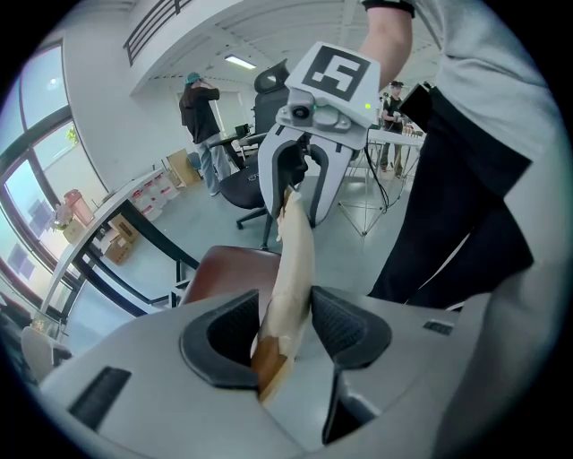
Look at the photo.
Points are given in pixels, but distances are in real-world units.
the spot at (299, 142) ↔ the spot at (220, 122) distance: 558.6 centimetres
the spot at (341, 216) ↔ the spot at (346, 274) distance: 54.5 centimetres
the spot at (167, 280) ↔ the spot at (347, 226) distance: 165.5 centimetres
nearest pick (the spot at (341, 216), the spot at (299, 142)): The spot at (299, 142)
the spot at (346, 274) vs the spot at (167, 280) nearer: The spot at (346, 274)
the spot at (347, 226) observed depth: 105.4 centimetres
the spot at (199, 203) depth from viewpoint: 182.3 centimetres
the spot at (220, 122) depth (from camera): 380.0 centimetres
